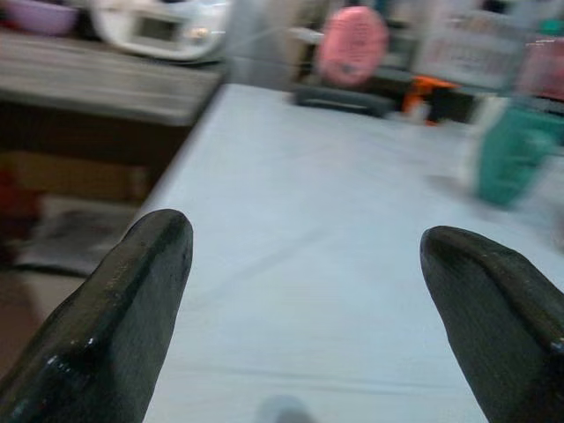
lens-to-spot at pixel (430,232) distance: 100 millimetres
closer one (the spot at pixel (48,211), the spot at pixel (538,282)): The spot at pixel (538,282)
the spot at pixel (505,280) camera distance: 69 millimetres
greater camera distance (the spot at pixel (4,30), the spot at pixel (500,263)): The spot at pixel (4,30)
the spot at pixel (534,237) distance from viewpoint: 323 millimetres
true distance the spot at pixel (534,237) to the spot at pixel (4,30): 1121 millimetres
